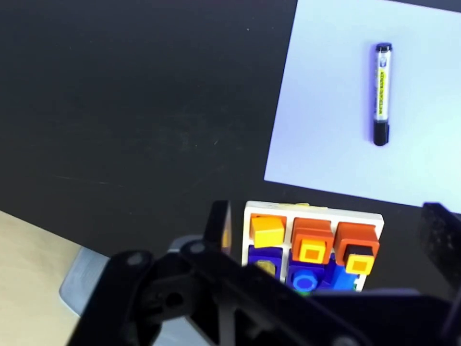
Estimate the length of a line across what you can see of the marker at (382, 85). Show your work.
Actual size ≈ 12.7 cm
Edges: (381, 145), (384, 43)
Size in pixels = √((384 - 381)² + (145 - 43)²) = 102 px
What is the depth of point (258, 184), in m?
0.534
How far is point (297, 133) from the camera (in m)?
0.479
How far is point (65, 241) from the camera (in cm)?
68.1
